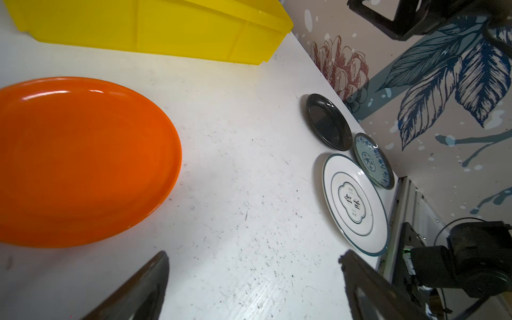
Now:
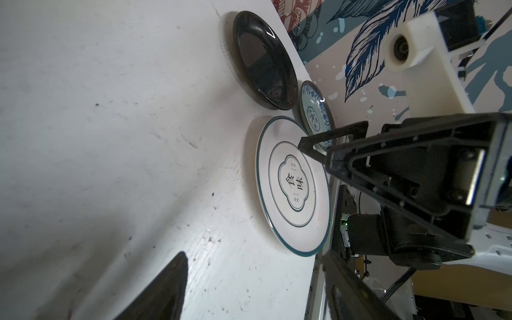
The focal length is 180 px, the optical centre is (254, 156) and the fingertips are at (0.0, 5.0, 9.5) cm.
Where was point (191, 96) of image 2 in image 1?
[285, 139]
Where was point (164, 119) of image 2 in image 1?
[274, 148]
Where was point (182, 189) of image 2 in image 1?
[282, 183]
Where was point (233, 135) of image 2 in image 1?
[307, 162]
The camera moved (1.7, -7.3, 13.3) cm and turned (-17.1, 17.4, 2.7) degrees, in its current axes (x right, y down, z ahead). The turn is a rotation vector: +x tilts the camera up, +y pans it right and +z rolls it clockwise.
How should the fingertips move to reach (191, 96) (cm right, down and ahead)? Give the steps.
In image 1: (285, 139)
Lens distortion: small
Corrected for the turn = (285, 139) rotated by (17.1, -17.4, -2.7) degrees = (227, 81)
Shift in x = 227 - 191 = 36 px
Pixels from centre = 227 - 254 = -27 px
Depth = (focal length · move right - pixels from centre · move ahead) / shift = (180 · 1.7 - (-27) · 13.3) / 36 = (306 - (-359.1)) / 36 = 665.1 / 36 = 18.5 cm
Right of the camera ≈ -6.6 cm
Down from the camera ≈ -5.7 cm
Offset = (right, down, depth) - fingertips = (-6.6, -5.7, 18.5) - (0.0, 5.0, 9.5) = (-6.6, -10.7, 9.0) cm
Between the fingers? no
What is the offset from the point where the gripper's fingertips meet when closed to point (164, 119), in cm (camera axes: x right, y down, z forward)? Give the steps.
In image 1: (274, 148)
Lens distortion: small
Corrected for the turn = (274, 148) rotated by (17.1, -17.4, -2.7) degrees = (216, 91)
Shift in x = 216 - 164 = 52 px
Pixels from centre = 216 - 254 = -38 px
Depth = (focal length · move right - pixels from centre · move ahead) / shift = (180 · 1.7 - (-38) · 13.3) / 52 = (306 - (-505.4)) / 52 = 811.4 / 52 = 15.6 cm
Right of the camera ≈ -7.8 cm
Down from the camera ≈ -3.0 cm
Offset = (right, down, depth) - fingertips = (-7.8, -3.0, 15.6) - (0.0, 5.0, 9.5) = (-7.8, -8.0, 6.1) cm
Between the fingers? no
